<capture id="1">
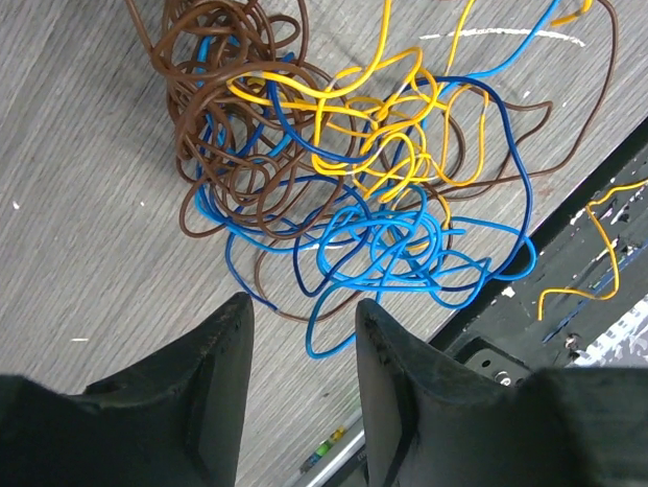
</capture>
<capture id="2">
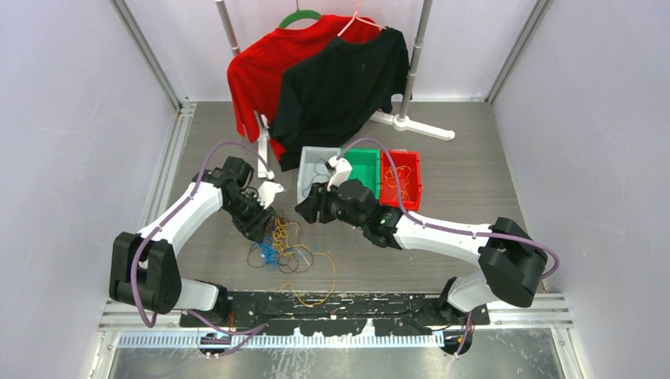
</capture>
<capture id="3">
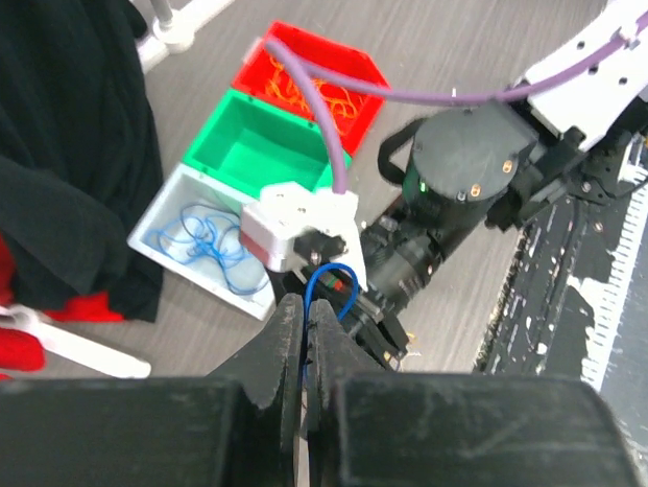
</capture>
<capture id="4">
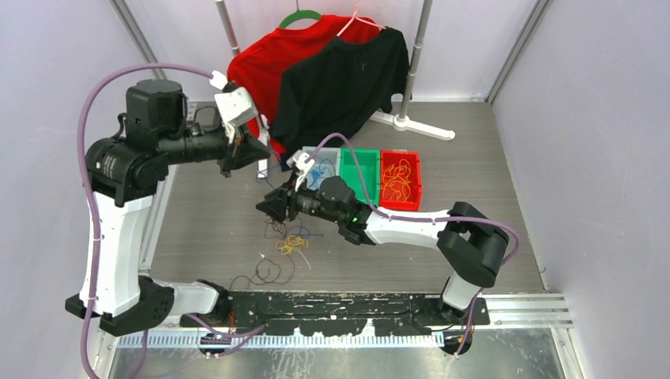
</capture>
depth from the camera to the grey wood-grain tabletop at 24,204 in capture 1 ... 0.167m
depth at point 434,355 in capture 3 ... 0.553m
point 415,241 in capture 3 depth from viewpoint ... 0.300m
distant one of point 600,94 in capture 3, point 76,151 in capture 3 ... Point 76,151 in capture 3
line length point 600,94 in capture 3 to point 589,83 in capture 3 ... 0.010m
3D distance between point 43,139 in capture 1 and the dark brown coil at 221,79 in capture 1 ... 0.078m
